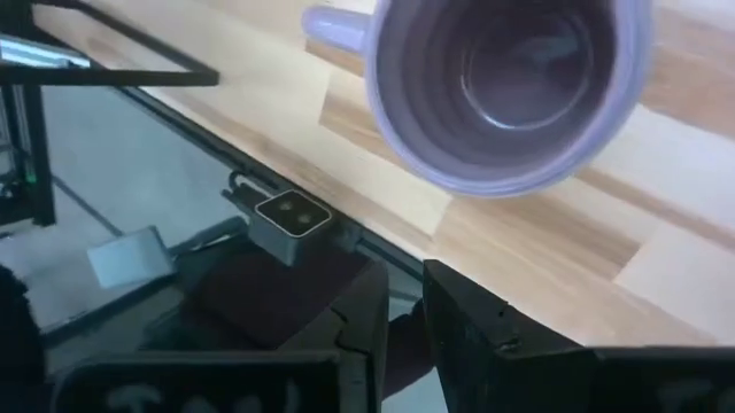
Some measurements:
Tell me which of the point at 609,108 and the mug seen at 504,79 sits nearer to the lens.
Going with the point at 609,108.
